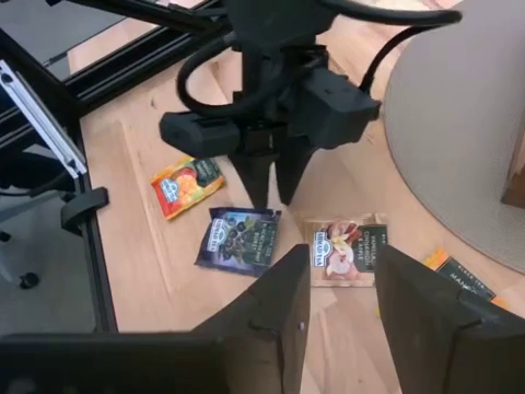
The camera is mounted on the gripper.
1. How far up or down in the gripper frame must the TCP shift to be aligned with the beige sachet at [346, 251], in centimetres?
down 9.6 cm
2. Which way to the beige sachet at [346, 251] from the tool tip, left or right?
right
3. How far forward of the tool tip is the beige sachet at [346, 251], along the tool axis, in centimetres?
17.9 cm
